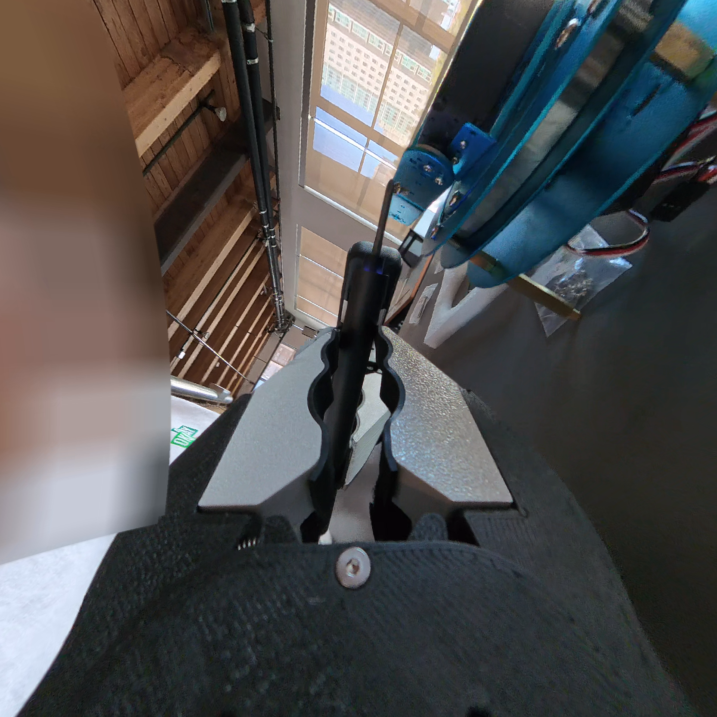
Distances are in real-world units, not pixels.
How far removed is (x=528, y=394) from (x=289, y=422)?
116 mm

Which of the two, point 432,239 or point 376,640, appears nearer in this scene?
point 376,640

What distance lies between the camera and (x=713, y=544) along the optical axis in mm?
66

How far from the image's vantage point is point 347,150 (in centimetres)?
407.0

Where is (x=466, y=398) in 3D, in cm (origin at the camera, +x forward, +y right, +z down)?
(9.2, 3.3, 1.2)

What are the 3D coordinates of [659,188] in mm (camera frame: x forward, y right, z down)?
(129, 129, -73)

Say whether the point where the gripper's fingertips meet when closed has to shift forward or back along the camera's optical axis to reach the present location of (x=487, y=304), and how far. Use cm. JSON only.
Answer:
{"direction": "forward", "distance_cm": 7.8}

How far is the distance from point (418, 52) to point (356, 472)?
4120 mm

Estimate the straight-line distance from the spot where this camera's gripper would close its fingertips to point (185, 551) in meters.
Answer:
0.113

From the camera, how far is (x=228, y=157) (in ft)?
11.461

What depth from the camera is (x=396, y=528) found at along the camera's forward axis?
0.615ft

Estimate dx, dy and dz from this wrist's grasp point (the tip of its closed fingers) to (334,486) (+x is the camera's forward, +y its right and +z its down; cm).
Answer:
(0.9, -1.1, 8.2)

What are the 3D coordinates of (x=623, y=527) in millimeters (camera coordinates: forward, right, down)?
(83, 73, 46)

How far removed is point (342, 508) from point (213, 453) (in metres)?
0.283

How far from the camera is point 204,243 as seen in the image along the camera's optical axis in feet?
13.986

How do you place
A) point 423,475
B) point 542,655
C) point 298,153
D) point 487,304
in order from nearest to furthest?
point 542,655 → point 423,475 → point 487,304 → point 298,153

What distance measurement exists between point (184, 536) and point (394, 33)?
420.1 cm

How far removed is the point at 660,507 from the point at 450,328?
0.194 metres

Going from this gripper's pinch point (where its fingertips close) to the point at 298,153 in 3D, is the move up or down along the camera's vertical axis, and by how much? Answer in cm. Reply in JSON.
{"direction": "up", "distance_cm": 290.6}

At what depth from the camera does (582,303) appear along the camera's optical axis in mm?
139

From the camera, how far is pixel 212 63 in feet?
8.398

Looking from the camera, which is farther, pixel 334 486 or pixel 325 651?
pixel 334 486

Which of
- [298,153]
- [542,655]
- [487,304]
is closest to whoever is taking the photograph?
[542,655]

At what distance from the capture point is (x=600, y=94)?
2.86 inches

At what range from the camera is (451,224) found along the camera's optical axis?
0.109m

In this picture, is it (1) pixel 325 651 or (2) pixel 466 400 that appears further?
(2) pixel 466 400

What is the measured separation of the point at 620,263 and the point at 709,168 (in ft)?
0.118
